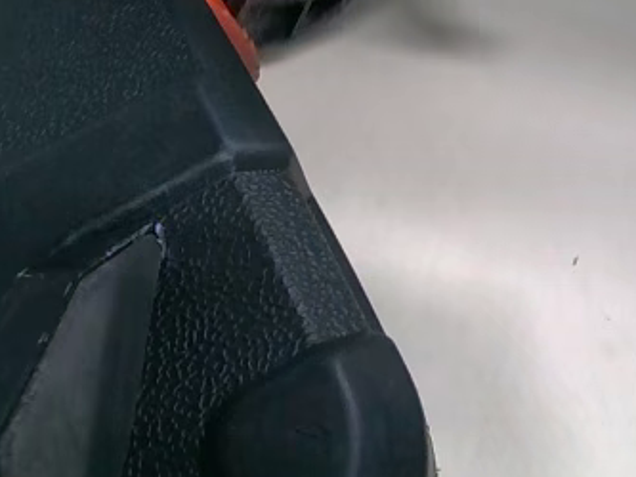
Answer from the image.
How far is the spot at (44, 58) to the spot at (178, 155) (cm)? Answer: The distance is about 3.0 cm.
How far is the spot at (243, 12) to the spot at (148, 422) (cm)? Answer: The distance is about 10.8 cm.
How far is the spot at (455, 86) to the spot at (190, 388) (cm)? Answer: The distance is about 10.7 cm.
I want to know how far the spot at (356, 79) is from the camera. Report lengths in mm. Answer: Depth: 177 mm.
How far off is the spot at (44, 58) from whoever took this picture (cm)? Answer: I'd say 11.8 cm.
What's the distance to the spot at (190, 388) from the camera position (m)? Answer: Estimated at 0.095 m.
